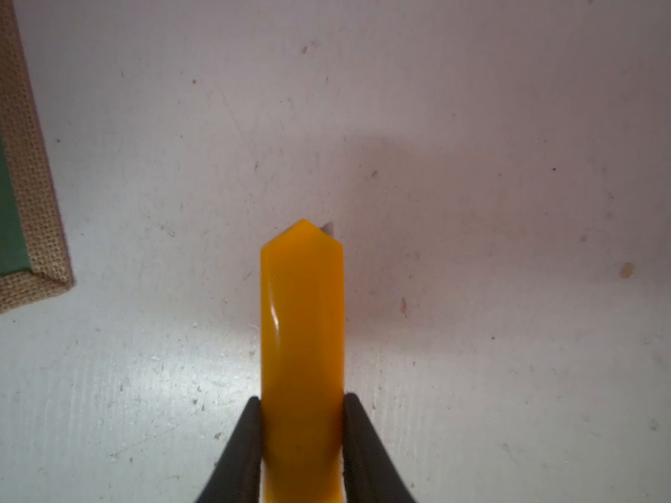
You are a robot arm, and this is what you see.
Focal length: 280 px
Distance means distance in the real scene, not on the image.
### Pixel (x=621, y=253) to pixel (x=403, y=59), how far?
about 14.1 centimetres

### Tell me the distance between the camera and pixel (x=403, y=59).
about 13.9 centimetres

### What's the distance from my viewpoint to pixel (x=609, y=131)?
about 15.4 centimetres

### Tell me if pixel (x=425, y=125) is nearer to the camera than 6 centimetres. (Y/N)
N

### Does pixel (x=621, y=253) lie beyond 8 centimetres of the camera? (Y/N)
Y

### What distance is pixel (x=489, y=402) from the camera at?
about 15.7 centimetres

